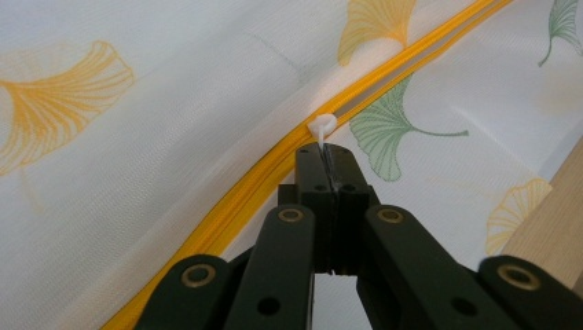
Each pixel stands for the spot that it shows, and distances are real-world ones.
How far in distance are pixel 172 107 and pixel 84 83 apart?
0.104 feet

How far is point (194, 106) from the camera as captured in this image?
0.117 m

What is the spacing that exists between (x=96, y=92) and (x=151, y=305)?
9.1 centimetres

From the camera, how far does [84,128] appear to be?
10.8 centimetres

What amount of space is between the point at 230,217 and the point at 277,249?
0.045m

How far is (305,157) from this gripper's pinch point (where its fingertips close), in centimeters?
1.4

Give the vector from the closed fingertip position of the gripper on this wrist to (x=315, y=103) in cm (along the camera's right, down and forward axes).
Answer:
(0.0, -2.8, 1.6)

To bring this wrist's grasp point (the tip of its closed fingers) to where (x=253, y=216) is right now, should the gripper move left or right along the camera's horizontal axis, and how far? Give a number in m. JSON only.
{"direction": "left", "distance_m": 0.023}

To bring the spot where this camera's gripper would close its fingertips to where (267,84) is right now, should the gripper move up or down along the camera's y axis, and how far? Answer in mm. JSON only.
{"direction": "up", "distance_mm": 36}

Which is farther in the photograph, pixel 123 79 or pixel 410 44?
pixel 410 44

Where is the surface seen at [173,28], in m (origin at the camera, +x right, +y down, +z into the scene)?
(-0.047, -0.055, 0.118)

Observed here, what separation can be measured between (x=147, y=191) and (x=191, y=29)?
6.7cm

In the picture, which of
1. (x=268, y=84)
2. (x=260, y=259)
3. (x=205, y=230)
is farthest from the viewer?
(x=268, y=84)

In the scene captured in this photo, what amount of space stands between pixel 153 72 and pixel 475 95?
160 mm

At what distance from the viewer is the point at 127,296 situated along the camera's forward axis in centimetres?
9.7

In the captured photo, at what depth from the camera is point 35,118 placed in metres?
0.103

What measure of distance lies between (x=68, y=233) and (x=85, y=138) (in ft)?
0.112

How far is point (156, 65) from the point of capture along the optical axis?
0.379ft

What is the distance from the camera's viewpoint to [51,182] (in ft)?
0.341

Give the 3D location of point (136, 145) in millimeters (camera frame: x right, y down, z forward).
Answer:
(-58, -8, 111)

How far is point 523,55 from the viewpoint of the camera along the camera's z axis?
0.565 ft

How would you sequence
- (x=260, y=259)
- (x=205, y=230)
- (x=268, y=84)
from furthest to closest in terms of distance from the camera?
(x=268, y=84) → (x=205, y=230) → (x=260, y=259)

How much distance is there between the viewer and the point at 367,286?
75 millimetres

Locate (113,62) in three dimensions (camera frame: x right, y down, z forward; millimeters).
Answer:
(-67, -39, 112)

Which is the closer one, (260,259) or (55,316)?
(260,259)

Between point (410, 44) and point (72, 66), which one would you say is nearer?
point (72, 66)

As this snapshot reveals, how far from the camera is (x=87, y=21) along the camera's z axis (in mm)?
109
